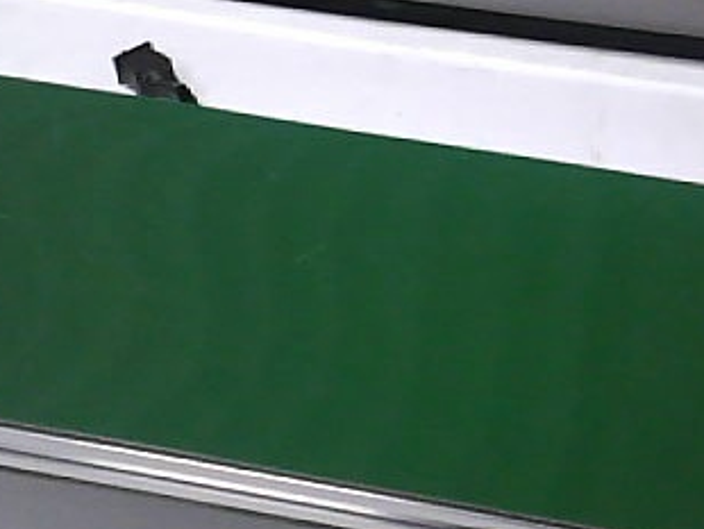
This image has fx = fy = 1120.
Question: the depth at point (389, 398), in inches?
Answer: 12.8

Question: For point (341, 96) and point (634, 241), which is farther from the camera?
Answer: point (341, 96)

Question: How far off is point (464, 141) from whoever took this picture, in inches?
Answer: 20.3

Question: Judging from the image, how far is point (298, 39) from point (634, 241), in inches?
Answer: 10.3

Question: Which is nearest the camera out of point (298, 39) and point (110, 318)?
Answer: point (110, 318)

Question: How far from the camera would you say point (64, 60) is, in inches?
Answer: 22.3

Question: Tell me the distance between point (341, 96) and point (389, 398). (in inches)
Answer: 9.8

